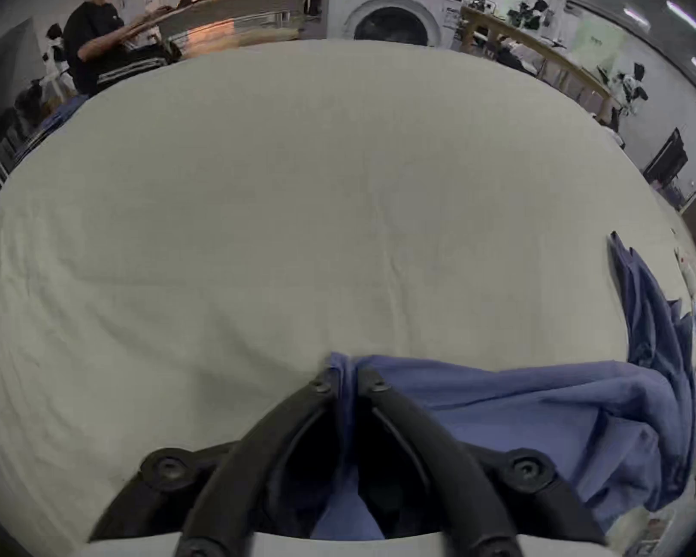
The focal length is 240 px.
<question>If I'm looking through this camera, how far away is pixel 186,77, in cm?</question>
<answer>27.4 cm.</answer>
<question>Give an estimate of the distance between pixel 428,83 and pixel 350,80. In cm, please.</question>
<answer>12.5 cm.</answer>
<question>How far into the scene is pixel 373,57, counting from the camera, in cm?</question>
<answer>32.1 cm.</answer>
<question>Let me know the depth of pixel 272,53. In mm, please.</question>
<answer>319 mm.</answer>
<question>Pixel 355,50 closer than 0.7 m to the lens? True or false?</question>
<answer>True.</answer>
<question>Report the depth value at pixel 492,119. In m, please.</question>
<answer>0.250 m.</answer>
